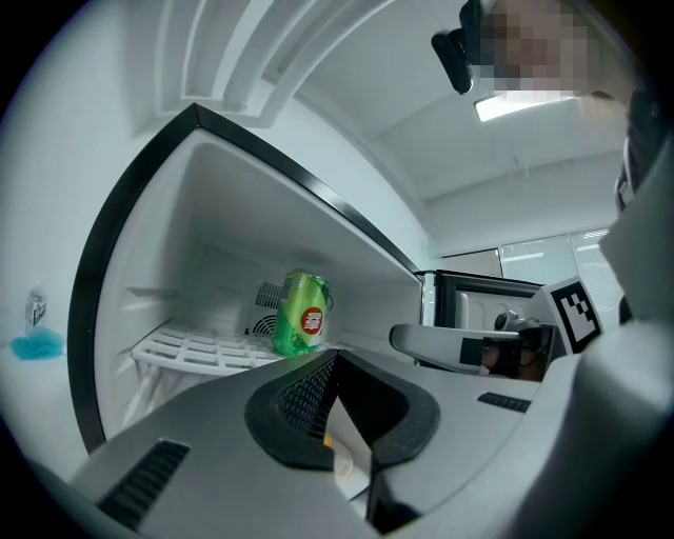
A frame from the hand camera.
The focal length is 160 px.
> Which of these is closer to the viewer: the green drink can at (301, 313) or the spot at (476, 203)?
green drink can at (301, 313)
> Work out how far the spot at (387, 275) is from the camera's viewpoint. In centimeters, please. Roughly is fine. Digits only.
27
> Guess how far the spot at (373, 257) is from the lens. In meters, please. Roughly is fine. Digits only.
0.21
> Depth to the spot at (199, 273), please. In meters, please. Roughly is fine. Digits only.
0.22
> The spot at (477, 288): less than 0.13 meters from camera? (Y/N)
N.
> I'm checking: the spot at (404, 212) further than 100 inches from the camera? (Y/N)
N.
